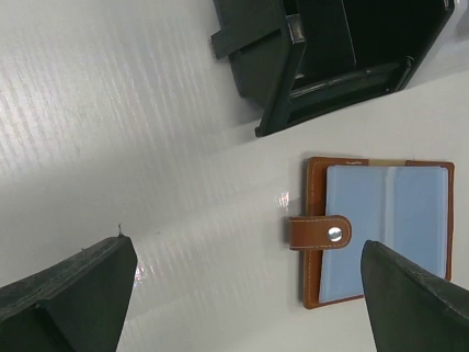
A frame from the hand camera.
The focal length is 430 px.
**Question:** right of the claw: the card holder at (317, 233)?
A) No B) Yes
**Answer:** B

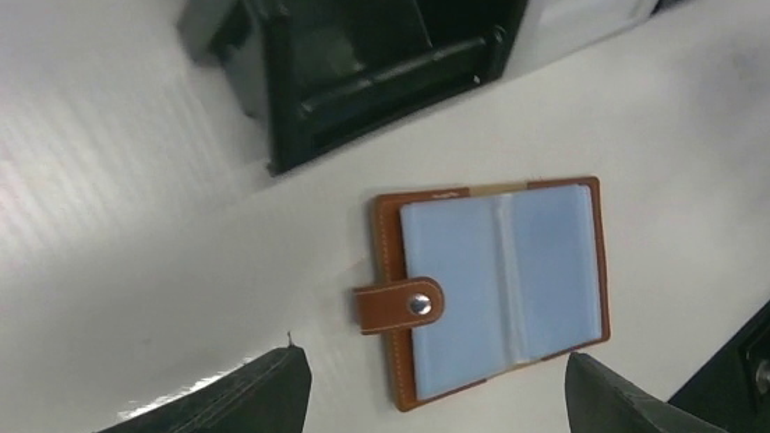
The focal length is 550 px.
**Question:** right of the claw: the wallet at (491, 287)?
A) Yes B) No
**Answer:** A

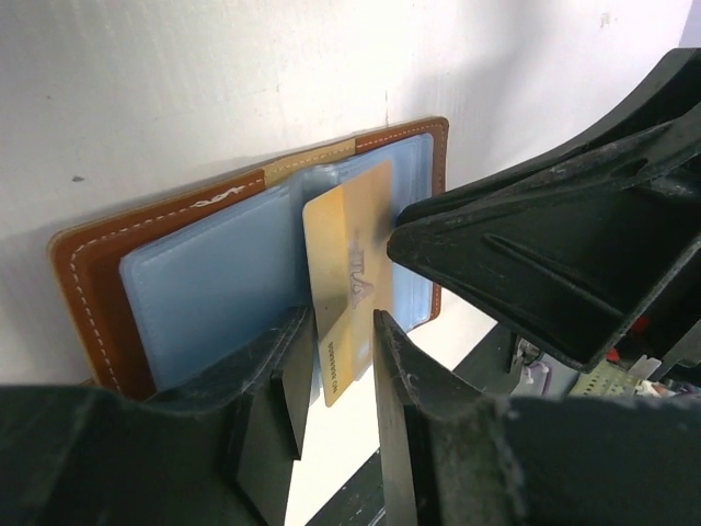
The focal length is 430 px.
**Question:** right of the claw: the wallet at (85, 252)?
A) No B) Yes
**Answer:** A

